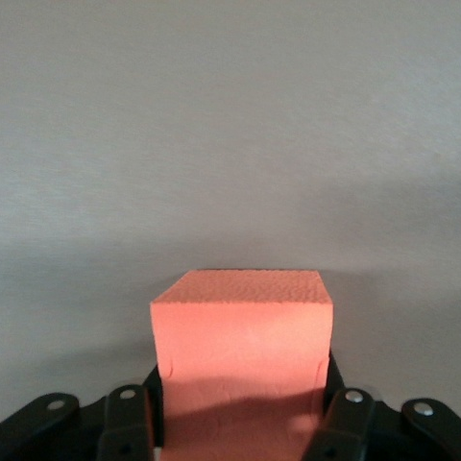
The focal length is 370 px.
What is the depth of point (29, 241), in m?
0.17
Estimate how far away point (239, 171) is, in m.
0.17
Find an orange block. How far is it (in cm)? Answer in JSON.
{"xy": [242, 335], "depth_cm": 12.3}
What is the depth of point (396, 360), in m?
0.17
